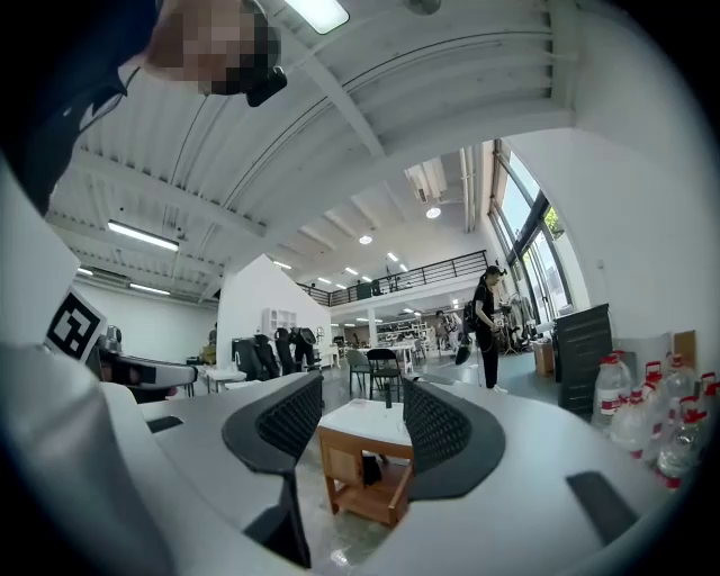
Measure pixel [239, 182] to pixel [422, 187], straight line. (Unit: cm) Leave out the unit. 481
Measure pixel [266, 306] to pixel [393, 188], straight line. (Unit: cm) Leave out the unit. 524
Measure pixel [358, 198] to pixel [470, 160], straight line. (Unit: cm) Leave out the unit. 373
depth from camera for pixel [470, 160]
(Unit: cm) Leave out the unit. 326
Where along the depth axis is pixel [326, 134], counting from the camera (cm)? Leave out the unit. 113
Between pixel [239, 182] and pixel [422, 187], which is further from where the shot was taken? pixel [422, 187]
